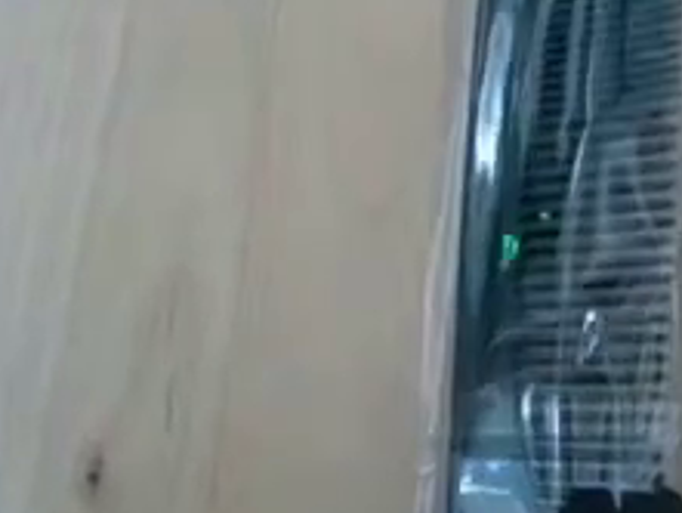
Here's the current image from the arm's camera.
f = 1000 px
In this image, is the point at x=590, y=220 over 200 millimeters away from the camera? nope
What's the depth of the point at x=214, y=326 in this frame (millimeters)? 143 millimeters
Range to the point at x=1, y=424 (millimeters)? 149 millimeters
depth from camera for the point at x=202, y=264
Answer in millimeters. 145 millimeters
Give me the range from the camera to the point at x=390, y=322. Answer in millimeters. 135 millimeters
